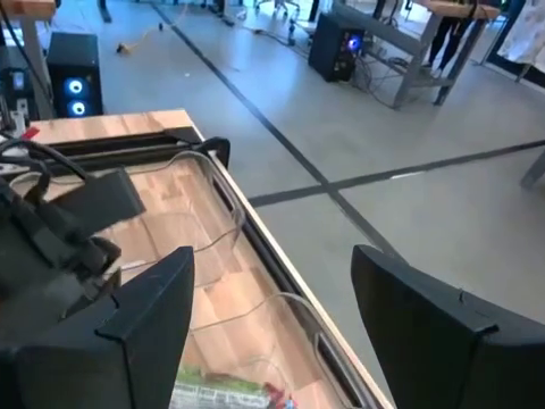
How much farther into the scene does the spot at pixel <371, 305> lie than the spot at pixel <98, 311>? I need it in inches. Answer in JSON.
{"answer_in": 1.1}
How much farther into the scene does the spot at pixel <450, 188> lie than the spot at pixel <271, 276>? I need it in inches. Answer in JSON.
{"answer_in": 79.2}
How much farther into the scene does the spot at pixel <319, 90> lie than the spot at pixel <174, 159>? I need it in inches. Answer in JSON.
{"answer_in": 106.4}
